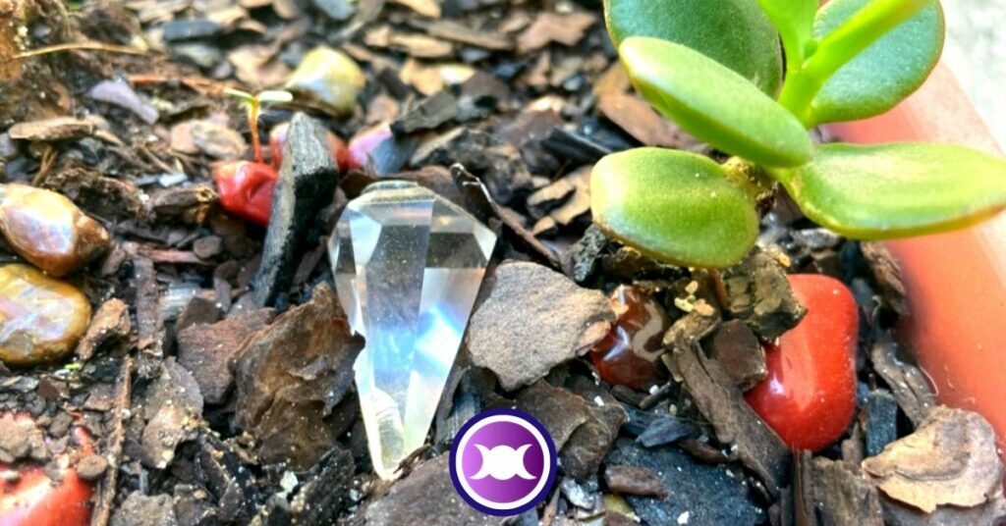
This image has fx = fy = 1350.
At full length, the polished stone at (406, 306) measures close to 4.0 centimetres.
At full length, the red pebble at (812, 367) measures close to 2.3 centimetres.
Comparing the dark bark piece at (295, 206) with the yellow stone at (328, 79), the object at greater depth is the yellow stone.
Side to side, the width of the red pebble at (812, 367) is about 1.2 centimetres.
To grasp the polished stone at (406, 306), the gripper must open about 1.8 centimetres.
